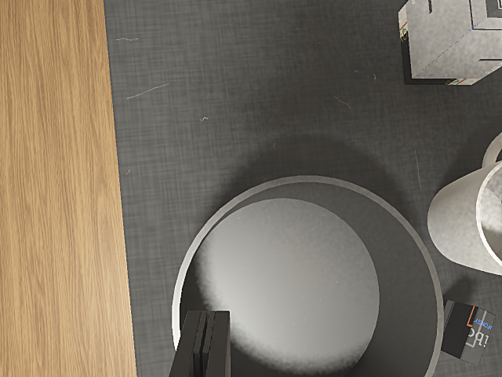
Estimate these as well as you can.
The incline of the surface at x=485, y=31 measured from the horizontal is 90 deg.
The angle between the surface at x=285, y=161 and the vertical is 90 deg.
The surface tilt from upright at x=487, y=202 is 90 deg.
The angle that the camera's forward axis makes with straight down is 9 deg.
